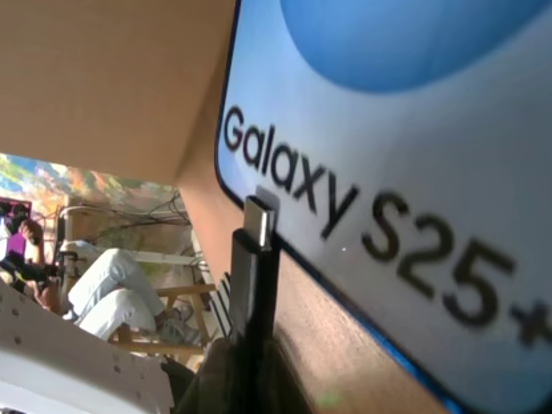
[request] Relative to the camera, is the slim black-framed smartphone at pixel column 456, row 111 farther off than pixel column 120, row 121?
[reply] No
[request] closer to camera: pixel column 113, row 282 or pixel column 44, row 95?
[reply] pixel column 44, row 95
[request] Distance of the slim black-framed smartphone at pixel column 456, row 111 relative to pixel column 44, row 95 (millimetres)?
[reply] 789
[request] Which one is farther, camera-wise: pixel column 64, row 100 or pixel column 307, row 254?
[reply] pixel column 64, row 100
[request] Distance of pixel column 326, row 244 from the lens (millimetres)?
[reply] 61
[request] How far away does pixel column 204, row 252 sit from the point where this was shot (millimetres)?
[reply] 703
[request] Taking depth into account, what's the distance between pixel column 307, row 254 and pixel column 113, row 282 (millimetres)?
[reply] 1902
